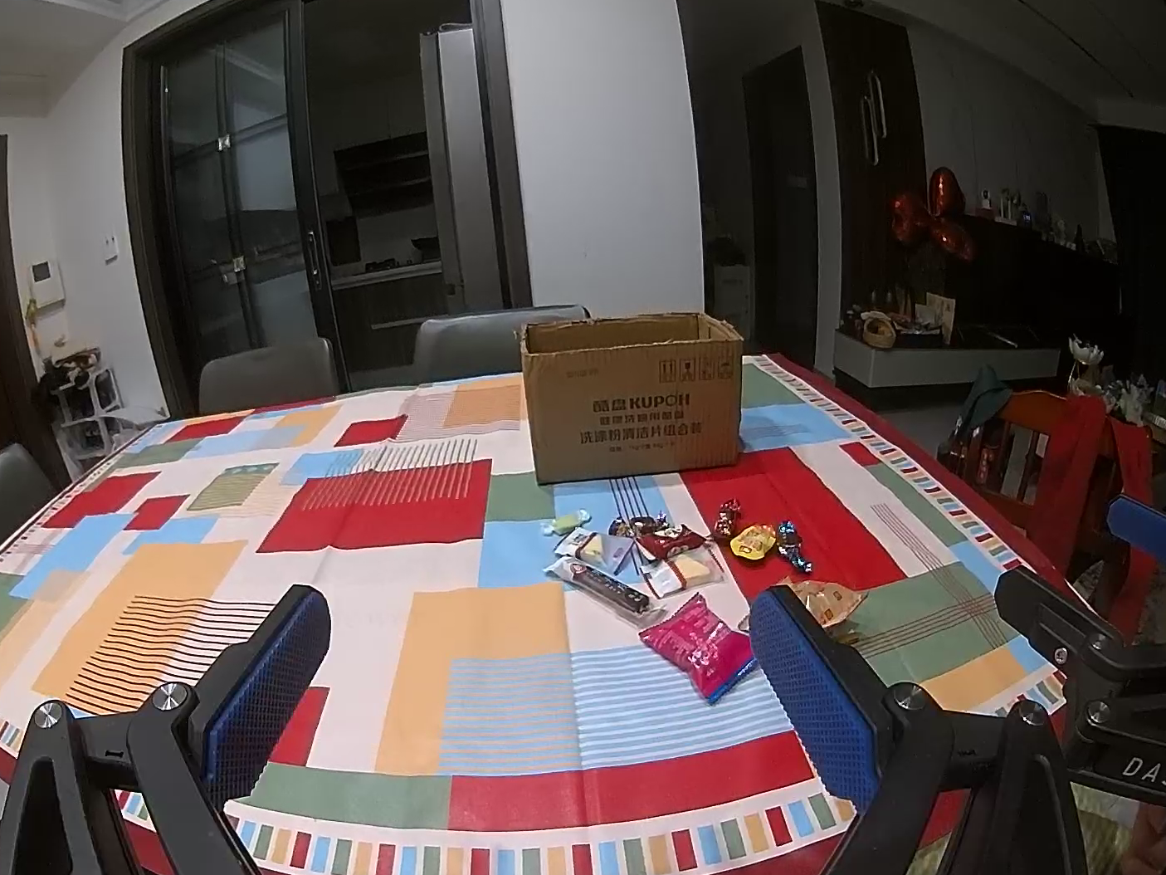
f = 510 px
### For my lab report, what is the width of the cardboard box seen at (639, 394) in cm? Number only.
23.1

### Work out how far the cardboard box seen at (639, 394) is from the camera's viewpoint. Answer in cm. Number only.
52.2

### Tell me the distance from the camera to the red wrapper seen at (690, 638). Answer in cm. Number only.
31.8

